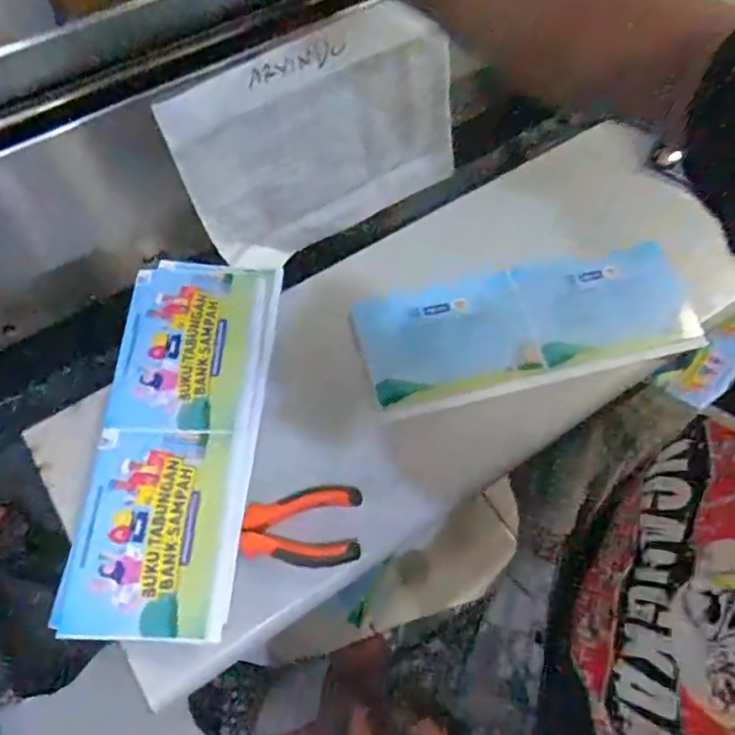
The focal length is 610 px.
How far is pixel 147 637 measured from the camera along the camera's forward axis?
0.429 m

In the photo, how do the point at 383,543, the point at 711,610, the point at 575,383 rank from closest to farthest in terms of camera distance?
1. the point at 711,610
2. the point at 383,543
3. the point at 575,383

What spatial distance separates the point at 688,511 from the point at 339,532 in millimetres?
250

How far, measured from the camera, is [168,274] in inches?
22.01

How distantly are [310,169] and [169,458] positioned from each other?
32.4 centimetres

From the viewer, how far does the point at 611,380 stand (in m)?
0.539

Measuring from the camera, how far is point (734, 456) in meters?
0.340

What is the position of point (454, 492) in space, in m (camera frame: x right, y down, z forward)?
(0.072, 0.103, 0.506)

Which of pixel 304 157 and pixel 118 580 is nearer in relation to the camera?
pixel 118 580

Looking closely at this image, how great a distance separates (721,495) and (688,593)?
5.7 cm

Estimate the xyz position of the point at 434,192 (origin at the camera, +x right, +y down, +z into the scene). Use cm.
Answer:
(8.0, -21.0, 73.4)

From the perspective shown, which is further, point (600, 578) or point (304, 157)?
point (304, 157)

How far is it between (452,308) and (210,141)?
261 millimetres

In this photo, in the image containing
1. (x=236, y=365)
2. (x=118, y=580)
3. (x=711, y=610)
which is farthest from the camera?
(x=236, y=365)

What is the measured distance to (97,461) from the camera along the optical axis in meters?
0.489

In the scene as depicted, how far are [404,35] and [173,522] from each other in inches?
18.87

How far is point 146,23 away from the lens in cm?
49.6

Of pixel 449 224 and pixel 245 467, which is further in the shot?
pixel 449 224

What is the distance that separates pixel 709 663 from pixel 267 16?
1.792 feet

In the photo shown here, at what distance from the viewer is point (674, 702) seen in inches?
13.07

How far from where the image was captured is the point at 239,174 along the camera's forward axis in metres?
0.580

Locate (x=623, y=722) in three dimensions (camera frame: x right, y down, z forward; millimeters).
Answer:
(155, 215, 371)

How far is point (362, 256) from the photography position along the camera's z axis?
592mm
